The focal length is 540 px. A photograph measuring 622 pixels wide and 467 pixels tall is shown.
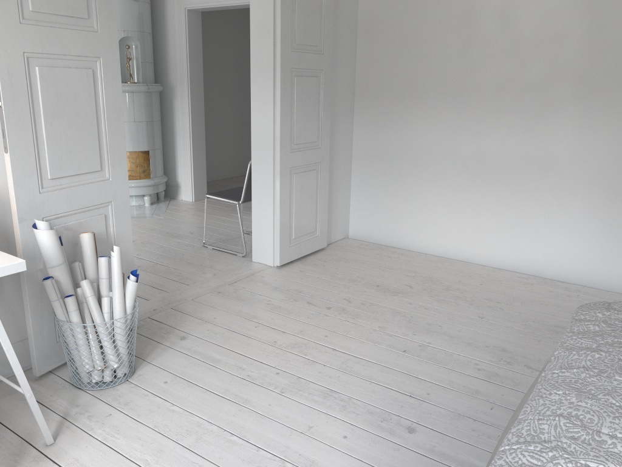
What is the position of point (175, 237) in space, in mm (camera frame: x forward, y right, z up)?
(4939, -1245, -53)

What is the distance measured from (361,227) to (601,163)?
2040mm

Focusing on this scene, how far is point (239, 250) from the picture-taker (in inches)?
181

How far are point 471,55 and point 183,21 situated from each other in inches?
130

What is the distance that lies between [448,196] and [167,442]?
3.09m

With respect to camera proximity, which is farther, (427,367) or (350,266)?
(350,266)

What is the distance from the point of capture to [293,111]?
3978 millimetres

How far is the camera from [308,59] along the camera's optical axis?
4011 millimetres

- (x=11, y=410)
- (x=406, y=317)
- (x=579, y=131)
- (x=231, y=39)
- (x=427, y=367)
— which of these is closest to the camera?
(x=11, y=410)

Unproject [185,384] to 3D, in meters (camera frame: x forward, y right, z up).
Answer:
(2.56, -0.60, -0.73)

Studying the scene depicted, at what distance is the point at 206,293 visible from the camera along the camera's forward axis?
3655mm

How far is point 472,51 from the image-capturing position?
410 cm

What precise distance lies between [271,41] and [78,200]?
186cm

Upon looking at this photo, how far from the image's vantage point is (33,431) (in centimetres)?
220

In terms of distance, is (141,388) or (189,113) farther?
(189,113)

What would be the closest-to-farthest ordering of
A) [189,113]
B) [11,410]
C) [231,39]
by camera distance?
[11,410]
[189,113]
[231,39]

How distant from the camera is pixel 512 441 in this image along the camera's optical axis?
1.31 m

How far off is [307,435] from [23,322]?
149cm

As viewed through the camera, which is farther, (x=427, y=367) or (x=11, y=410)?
(x=427, y=367)

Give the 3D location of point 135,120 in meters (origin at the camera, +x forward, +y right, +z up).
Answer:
(5.80, -1.89, 1.20)

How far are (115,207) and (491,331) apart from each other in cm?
224

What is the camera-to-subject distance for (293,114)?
13.1ft

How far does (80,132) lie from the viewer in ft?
8.47
